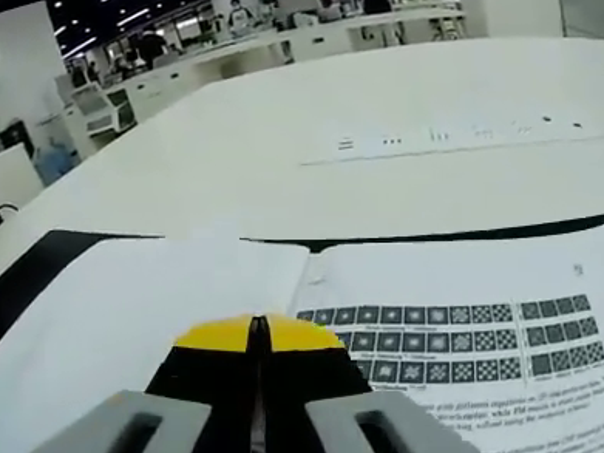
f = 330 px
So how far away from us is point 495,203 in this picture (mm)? 174mm
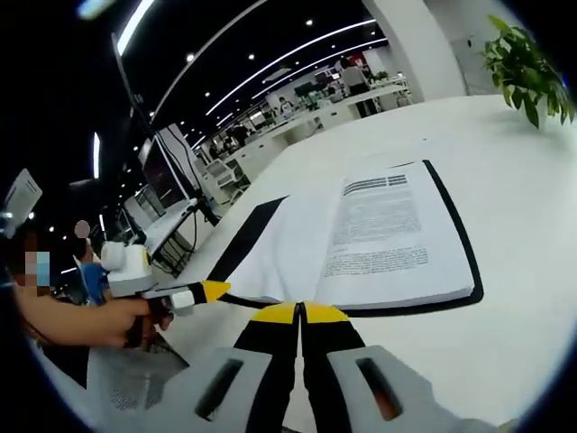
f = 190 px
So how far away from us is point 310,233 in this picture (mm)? 327mm
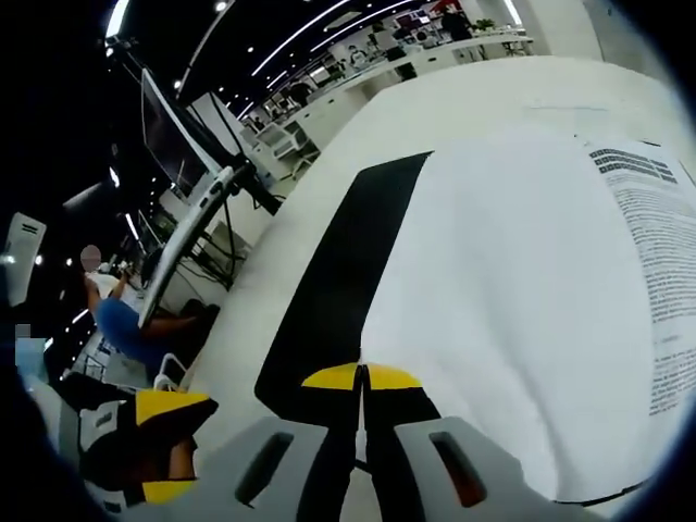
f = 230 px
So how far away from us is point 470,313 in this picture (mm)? 122mm
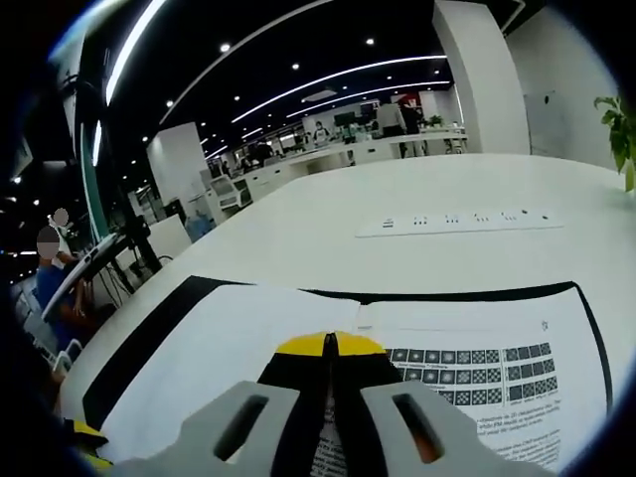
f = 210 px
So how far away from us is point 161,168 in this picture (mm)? 3290mm
